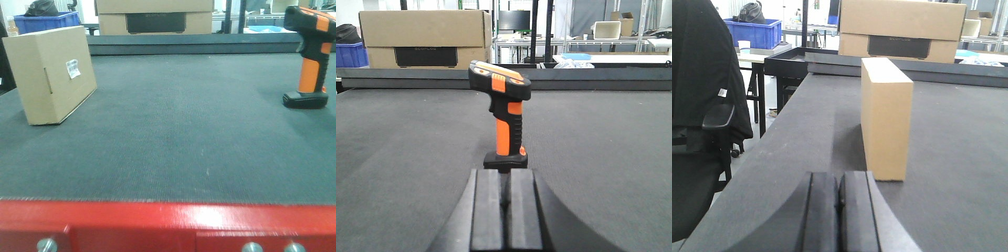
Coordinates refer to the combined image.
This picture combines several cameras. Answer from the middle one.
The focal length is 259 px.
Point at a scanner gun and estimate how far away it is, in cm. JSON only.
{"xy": [504, 113], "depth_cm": 41.8}
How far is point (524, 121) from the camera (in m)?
0.692
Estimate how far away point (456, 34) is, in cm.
100.4
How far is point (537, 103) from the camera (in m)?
0.850
